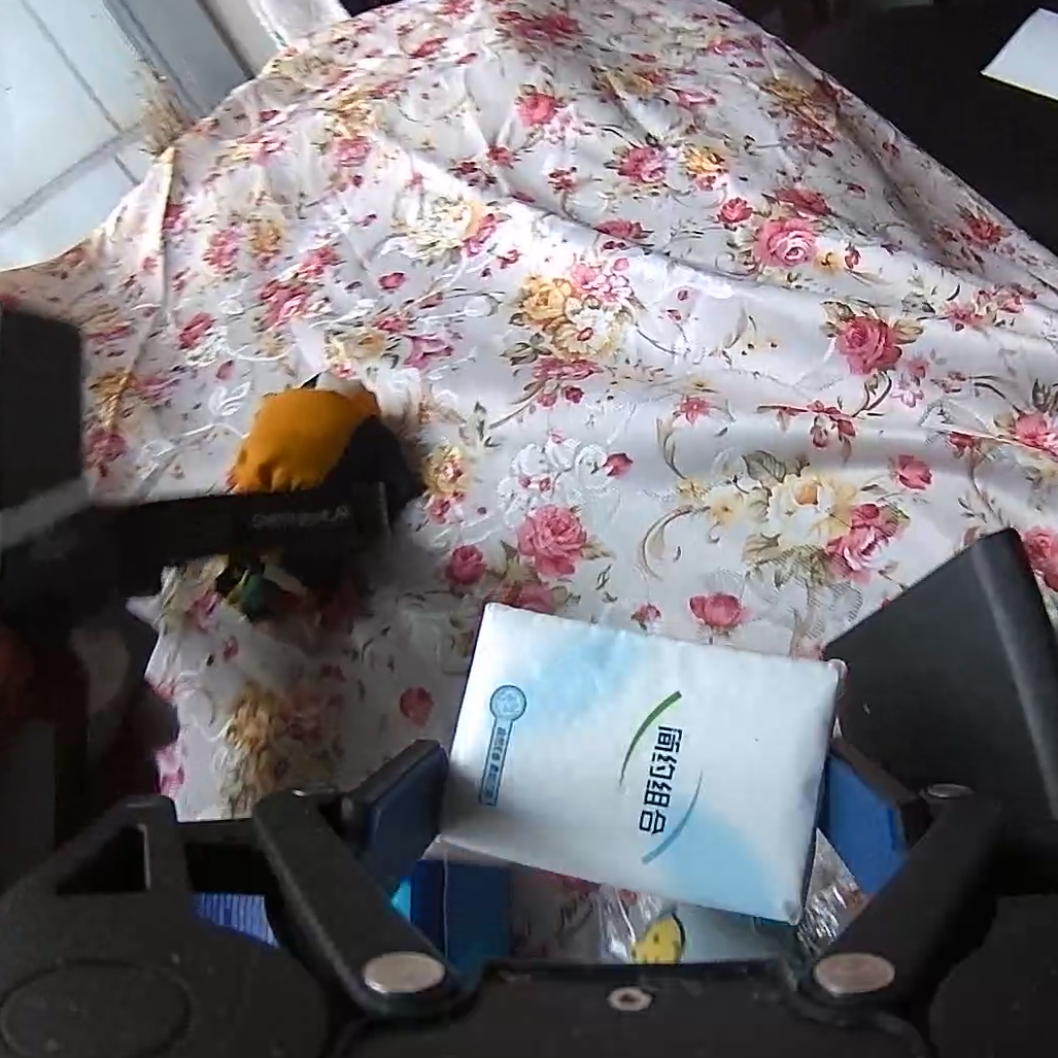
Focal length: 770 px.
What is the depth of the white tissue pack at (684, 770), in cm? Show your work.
Real size ≈ 6.3 cm
Edge pixels: (455, 731), (818, 793)
Size in the image = √((818 − 455)² + (793 − 731)²) = 368 px
Distance from the camera = focal length × real size / size in the image = 770 × 6.3 / 368 = 13.2 cm
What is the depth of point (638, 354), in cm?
27.0
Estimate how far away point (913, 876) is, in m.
0.076
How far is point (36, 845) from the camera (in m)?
0.139
